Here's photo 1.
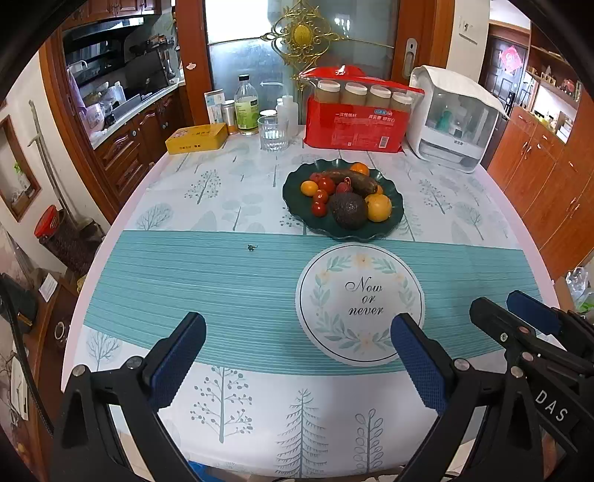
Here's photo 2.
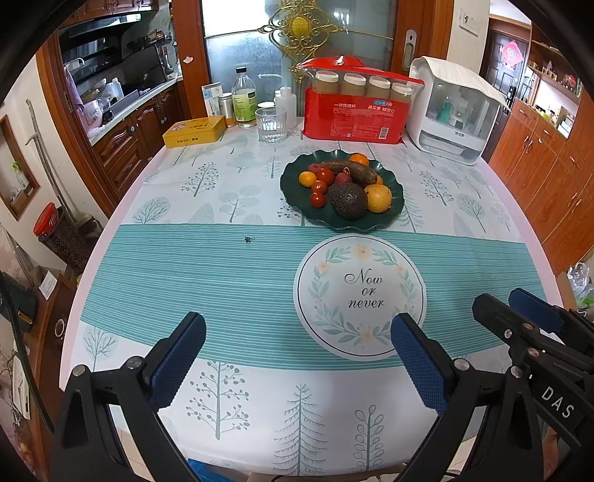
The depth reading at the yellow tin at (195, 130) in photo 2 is 54.6 centimeters.
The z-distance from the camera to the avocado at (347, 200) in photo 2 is 35.0 centimeters.
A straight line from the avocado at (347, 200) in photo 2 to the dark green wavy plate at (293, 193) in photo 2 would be 10.9 centimeters long.
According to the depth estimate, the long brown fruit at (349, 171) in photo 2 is 41.7 centimeters from the camera.
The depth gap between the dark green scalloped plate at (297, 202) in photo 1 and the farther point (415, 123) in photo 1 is 11.0 centimeters.
